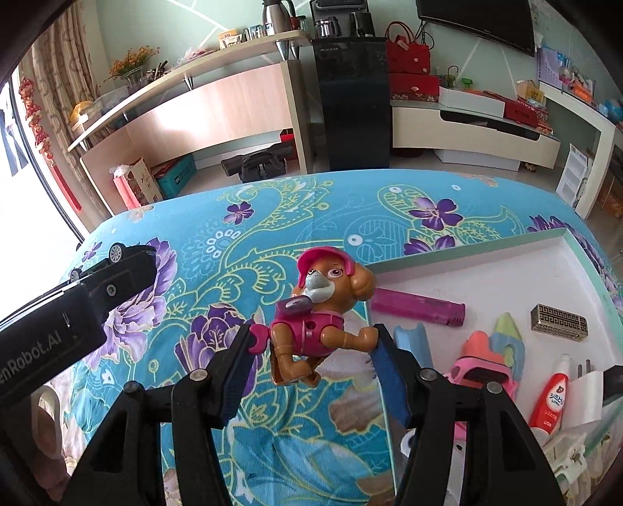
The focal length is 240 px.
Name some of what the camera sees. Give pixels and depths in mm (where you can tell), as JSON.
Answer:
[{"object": "open box", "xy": [493, 279], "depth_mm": 181}, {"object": "pink lighter", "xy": [419, 308], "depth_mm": 174}, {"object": "patterned metal lighter", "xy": [559, 323]}, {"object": "red-and-white tube", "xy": [553, 397]}, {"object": "pink-and-brown toy dog", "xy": [319, 315], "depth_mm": 110}]

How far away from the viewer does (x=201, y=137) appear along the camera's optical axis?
1193 mm

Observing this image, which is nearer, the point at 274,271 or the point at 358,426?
the point at 358,426

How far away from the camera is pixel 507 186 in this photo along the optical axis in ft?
0.86

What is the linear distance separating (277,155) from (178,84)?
92.3cm

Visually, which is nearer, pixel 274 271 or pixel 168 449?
pixel 168 449

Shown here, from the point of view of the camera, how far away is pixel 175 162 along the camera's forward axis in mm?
1326

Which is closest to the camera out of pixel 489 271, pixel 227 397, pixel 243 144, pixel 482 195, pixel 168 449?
pixel 227 397

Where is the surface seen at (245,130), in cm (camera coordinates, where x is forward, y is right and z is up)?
(118.0, -37.8, 79.0)

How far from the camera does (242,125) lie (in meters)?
1.15

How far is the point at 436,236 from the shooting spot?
228 mm

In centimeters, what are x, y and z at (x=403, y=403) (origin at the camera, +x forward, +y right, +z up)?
(6.7, 3.1, -4.6)

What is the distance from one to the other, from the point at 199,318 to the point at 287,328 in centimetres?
14.9

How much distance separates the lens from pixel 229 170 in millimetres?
1131

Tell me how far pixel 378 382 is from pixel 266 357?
90mm

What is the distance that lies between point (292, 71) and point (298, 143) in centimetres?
30.2

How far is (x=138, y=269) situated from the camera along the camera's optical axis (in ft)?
0.32

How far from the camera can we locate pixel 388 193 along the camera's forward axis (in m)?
0.28
